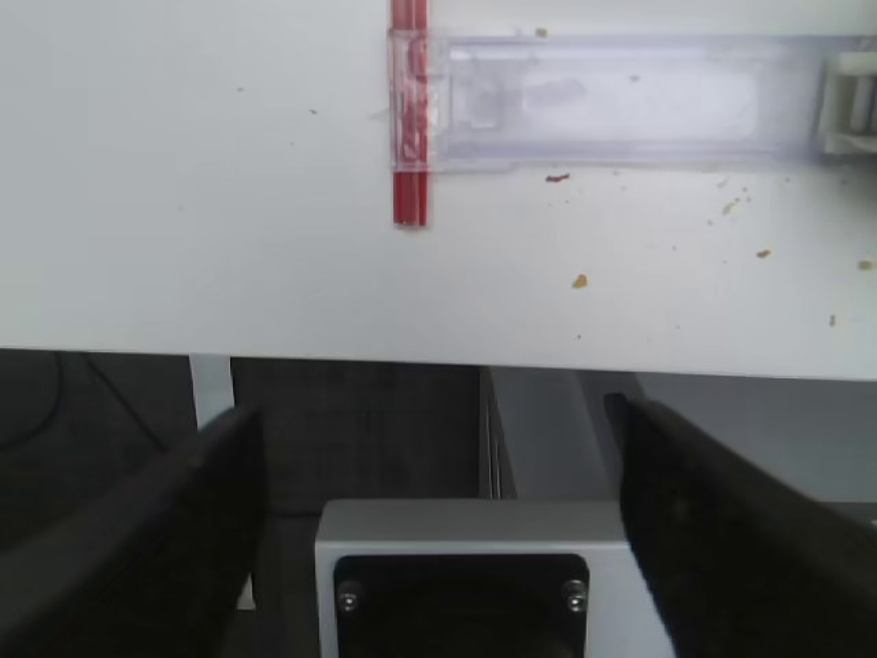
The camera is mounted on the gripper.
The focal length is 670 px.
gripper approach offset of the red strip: 101 millimetres
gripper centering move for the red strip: left 7 millimetres, up 21 millimetres
